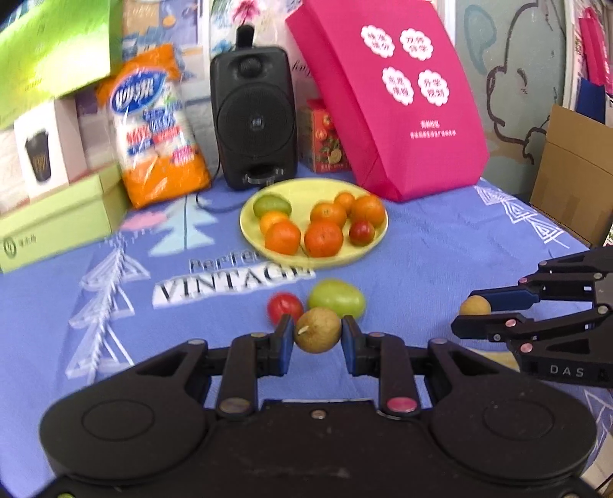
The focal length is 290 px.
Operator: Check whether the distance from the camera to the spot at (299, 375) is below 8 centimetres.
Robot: Nope
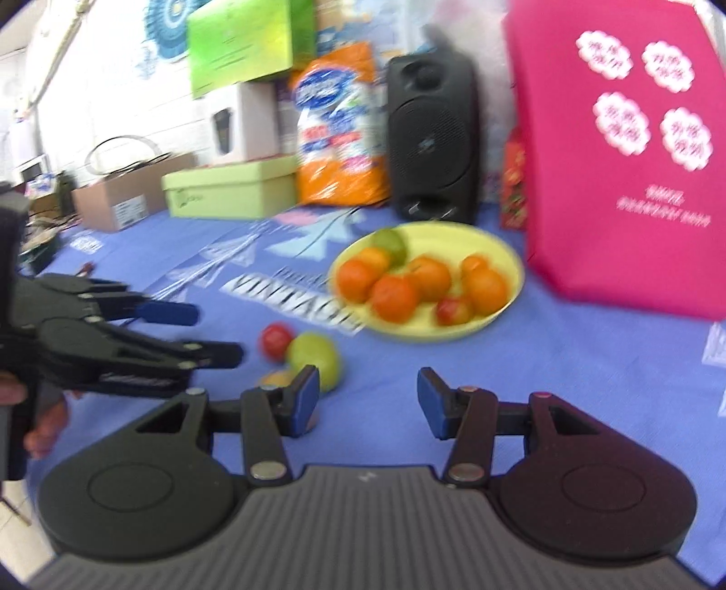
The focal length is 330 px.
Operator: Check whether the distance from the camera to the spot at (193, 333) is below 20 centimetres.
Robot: Nope
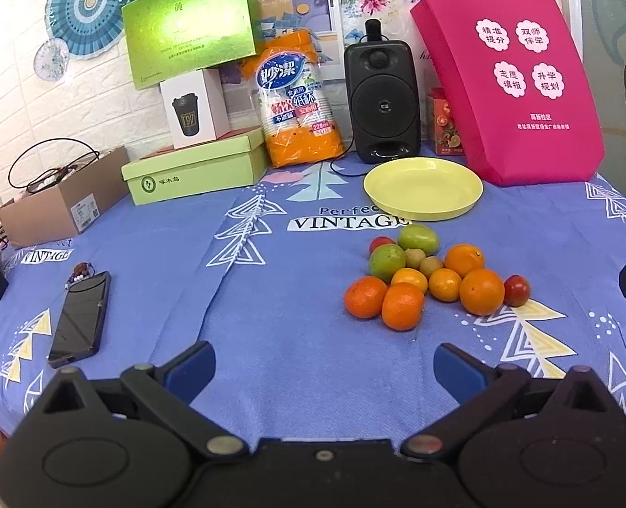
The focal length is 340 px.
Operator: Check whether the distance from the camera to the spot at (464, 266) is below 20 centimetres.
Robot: Nope
